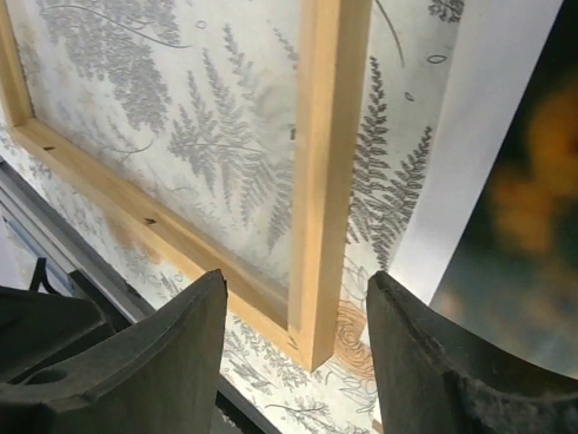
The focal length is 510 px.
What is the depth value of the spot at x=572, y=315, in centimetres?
About 14.0 centimetres from the camera.

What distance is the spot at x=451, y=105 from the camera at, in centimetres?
I'd estimate 14.3 centimetres.

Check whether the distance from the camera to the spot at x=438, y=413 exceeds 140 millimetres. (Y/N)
N

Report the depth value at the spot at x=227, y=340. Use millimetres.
I'd estimate 309 millimetres.

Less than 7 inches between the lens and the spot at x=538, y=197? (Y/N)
Y

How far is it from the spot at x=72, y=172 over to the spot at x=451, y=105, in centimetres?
~28.2 centimetres

